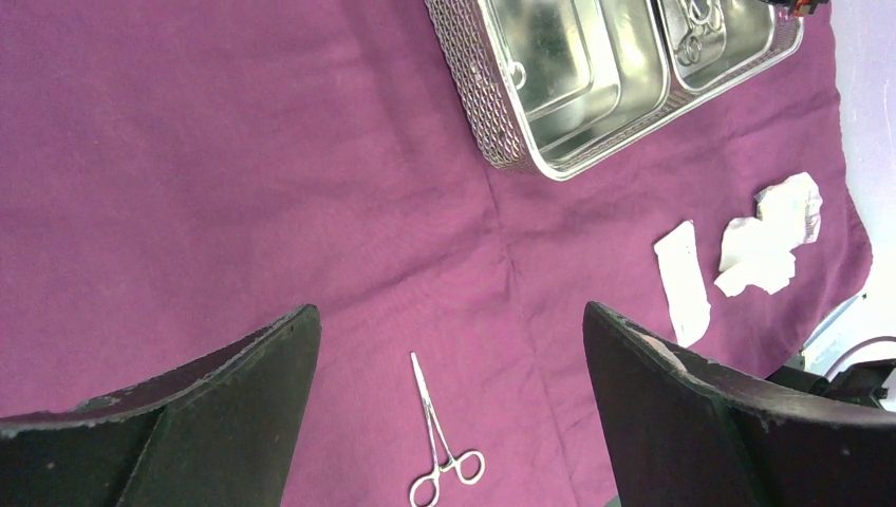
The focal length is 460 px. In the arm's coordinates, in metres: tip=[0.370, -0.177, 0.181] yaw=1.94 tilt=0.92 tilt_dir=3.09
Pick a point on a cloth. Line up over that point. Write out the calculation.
Cloth: at (247, 174)
Spot straight below the gripper: (330, 268)
Offset right in the picture ≈ -0.047 m
Offset up in the picture ≈ 0.059 m
Picture right, in the arm's axes = (cos(yaw), sin(yaw)) = (cos(1.94), sin(1.94)) = (-0.361, 0.933)
Picture up, in the arm's axes = (-sin(yaw), cos(yaw)) = (-0.933, -0.361)
Move = offset right · picture right + offset up · picture up = -0.047 · (-0.361, 0.933) + 0.059 · (-0.933, -0.361) = (-0.038, -0.065) m
New position = tip + move = (0.370, -0.177) + (-0.038, -0.065) = (0.332, -0.242) m
Length of the move = √((-0.038)² + (-0.065)²) = 0.075 m
Lined up before the move (within 0.02 m)? 0.075 ≥ 0.02, so no
